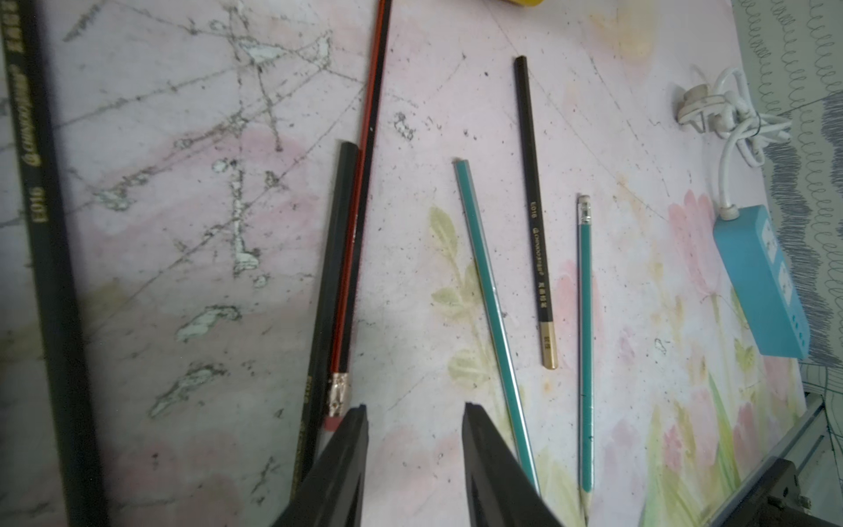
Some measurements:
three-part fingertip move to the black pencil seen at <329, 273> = Left: 33 mm, then up: 30 mm, then forward: 38 mm
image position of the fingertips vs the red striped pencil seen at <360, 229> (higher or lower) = Lower
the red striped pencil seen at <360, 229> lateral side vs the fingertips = Left
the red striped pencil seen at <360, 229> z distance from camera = 125 mm
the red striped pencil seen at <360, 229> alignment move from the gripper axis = Left: 23 mm, then up: 41 mm
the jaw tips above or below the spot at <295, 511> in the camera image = Above
